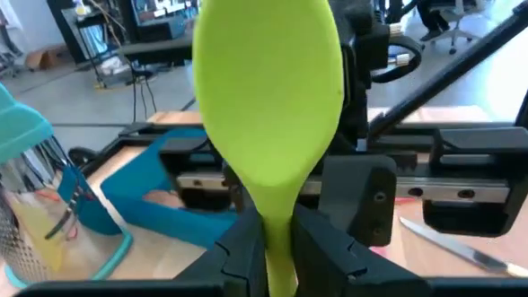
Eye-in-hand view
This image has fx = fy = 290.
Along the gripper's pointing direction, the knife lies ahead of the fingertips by 14 centimeters.
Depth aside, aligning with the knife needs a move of 23 centimeters to the right and 13 centimeters down.
